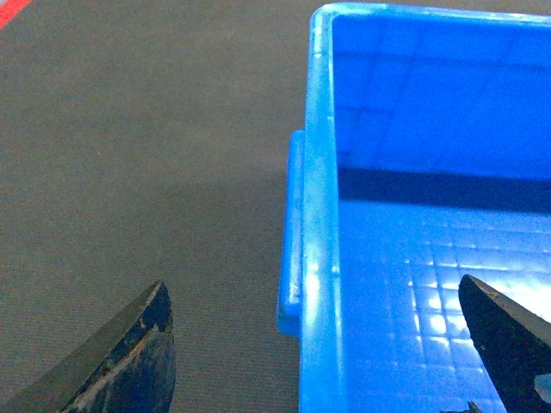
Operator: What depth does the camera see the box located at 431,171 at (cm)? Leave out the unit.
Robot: 36.9
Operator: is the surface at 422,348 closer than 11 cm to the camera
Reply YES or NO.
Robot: NO
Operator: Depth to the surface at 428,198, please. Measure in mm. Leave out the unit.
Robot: 355
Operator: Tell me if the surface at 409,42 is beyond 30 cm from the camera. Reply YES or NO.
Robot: NO
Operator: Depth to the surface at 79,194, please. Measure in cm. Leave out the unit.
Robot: 35.0
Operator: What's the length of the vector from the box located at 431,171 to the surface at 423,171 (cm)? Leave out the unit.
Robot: 0.9
